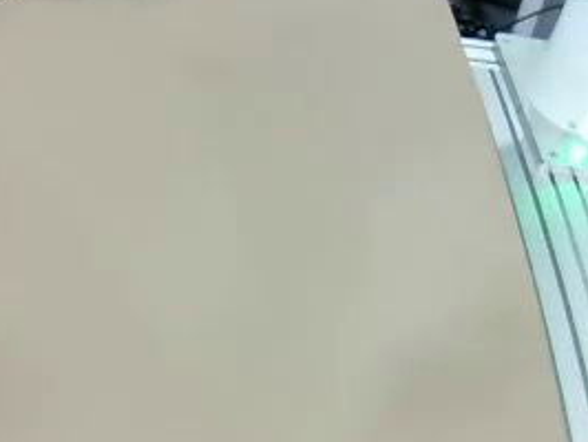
Straight-line distance, point column 525, row 202 to point column 89, row 118? In cm, please. Digits only. 45.5
Straight-line distance, point column 582, row 177 to point column 149, row 379? In cm, please. Digits only. 58.6
Straight-line distance, point column 385, row 25 to point column 100, row 5? In cm, please. Digits only. 27.2
